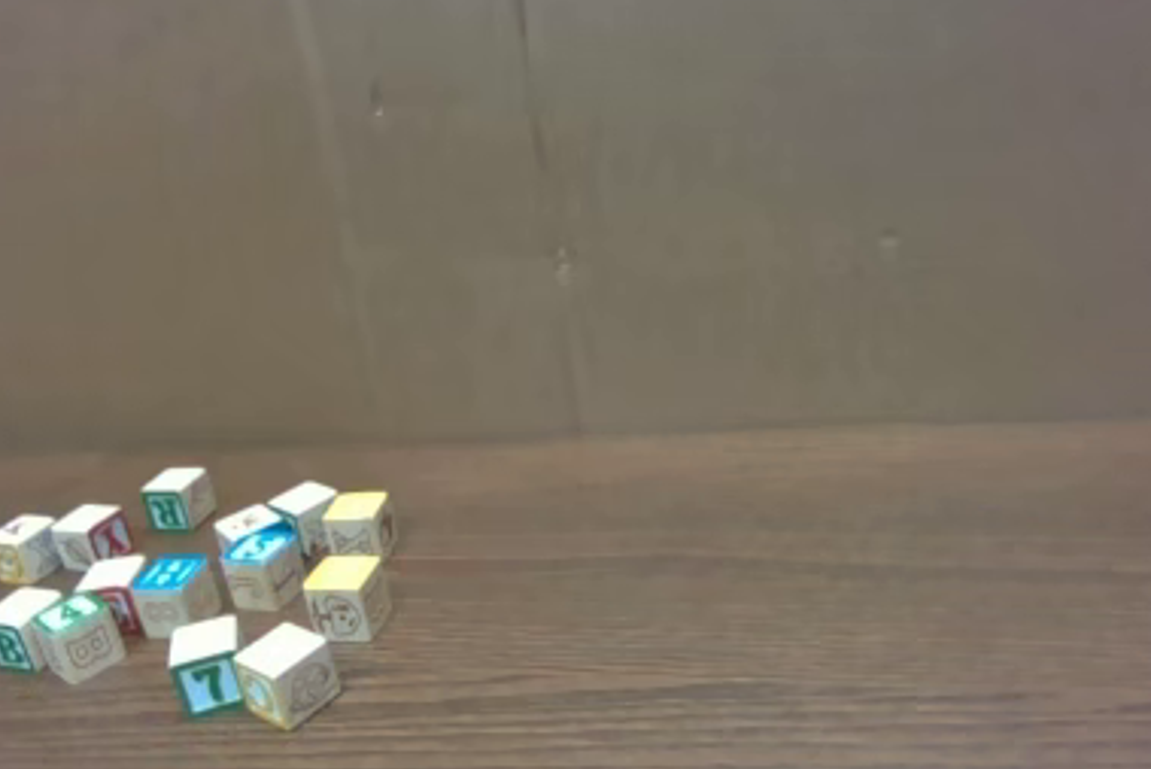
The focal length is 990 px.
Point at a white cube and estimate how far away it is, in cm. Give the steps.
Position in the image: (290, 676)
Opposite edges: (246, 705), (328, 648)
Span in the image = √((328 − 246)² + (705 − 648)²) = 100 px
Actual span ≈ 4.2 cm
Depth = focal length × actual span ÷ span in the image = 990 × 4.2 ÷ 100 = 41.6 cm
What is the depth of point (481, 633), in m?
0.461
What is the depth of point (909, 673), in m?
0.389
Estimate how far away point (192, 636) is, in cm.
44.3
